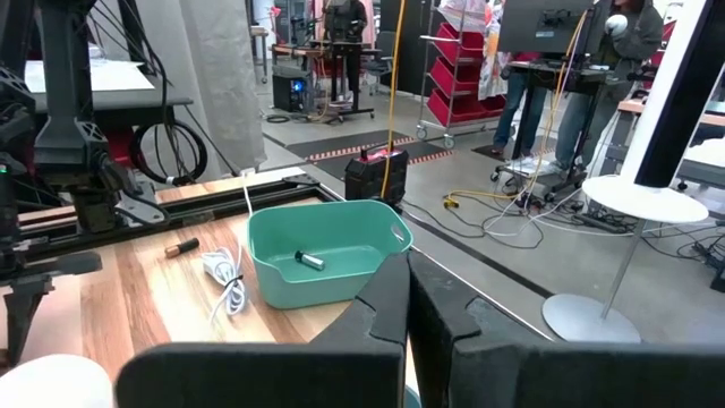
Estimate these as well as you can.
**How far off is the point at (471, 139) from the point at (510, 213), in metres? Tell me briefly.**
Estimated: 1.90 m.

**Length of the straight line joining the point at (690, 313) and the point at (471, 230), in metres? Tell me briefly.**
approx 1.19 m

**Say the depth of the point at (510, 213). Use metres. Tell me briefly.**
Roughly 2.76 m from the viewpoint.

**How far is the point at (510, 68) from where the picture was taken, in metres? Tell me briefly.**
Looks like 2.99 m.

